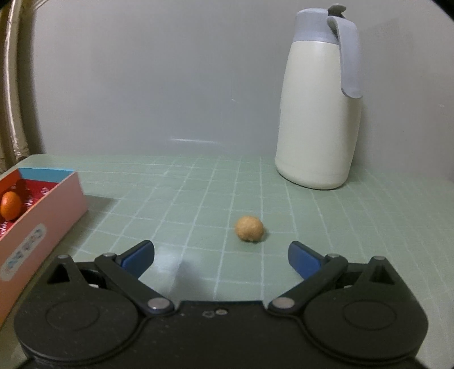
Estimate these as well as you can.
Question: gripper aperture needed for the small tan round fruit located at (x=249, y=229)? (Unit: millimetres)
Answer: 31 mm

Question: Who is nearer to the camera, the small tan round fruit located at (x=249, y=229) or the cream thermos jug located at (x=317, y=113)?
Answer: the small tan round fruit

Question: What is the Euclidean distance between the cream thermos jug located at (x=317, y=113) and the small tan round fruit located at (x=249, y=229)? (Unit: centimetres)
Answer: 17.7 cm

